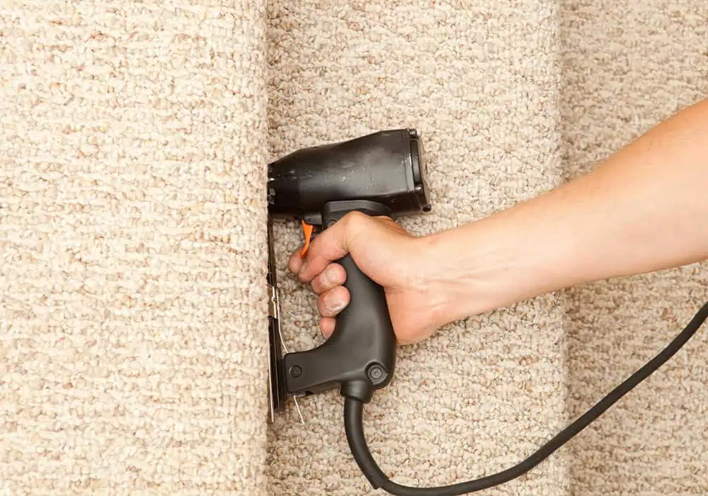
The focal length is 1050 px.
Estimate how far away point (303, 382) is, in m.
0.718
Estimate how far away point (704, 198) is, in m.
0.652
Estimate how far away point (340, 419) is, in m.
0.736
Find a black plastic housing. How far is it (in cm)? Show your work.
Pixel: (351, 176)
Opposite edges: (267, 188), (425, 164)
Apparent size = sqrt((425 - 267)^2 + (188 - 164)^2) = 160 px
Real size ≈ 11.0 cm
Distance = focal length * real size / apparent size = 1050 * 11.0 / 160 = 72.2 cm
